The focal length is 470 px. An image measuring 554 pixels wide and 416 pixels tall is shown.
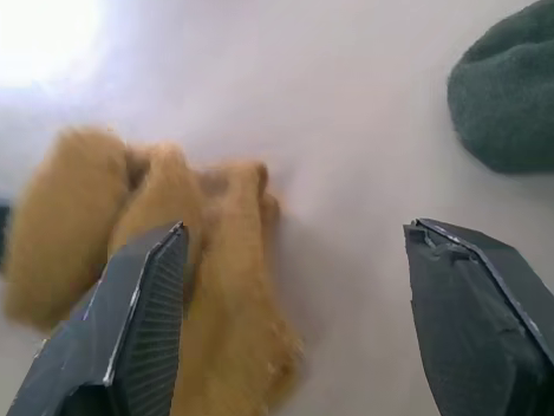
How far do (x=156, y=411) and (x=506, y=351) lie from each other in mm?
51

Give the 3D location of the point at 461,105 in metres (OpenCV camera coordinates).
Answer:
(0.063, -0.035, 0.161)

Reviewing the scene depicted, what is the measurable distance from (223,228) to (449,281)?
0.082 meters

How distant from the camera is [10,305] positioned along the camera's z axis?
0.144m

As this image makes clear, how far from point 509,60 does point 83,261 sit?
14.9cm

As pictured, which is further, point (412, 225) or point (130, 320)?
point (412, 225)

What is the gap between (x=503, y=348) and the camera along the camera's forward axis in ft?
0.208

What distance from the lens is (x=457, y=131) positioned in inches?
6.52

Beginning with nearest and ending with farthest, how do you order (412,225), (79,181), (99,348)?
(99,348)
(412,225)
(79,181)

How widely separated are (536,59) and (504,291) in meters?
0.106

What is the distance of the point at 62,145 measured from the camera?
147 millimetres

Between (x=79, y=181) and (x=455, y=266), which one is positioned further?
(x=79, y=181)

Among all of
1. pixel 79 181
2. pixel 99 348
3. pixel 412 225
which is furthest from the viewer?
pixel 79 181

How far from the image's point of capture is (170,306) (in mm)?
83

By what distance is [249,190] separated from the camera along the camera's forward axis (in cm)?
15.6

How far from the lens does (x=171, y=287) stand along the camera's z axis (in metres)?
0.085

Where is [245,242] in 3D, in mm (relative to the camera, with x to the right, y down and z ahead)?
(-10, 11, 144)

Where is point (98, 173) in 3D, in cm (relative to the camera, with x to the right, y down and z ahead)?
(-5.7, -1.1, 14.5)

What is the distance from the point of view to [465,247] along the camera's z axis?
0.261ft

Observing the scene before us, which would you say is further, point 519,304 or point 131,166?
point 131,166

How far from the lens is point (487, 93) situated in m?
0.152

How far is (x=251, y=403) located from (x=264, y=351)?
14mm

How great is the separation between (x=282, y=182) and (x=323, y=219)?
0.027m
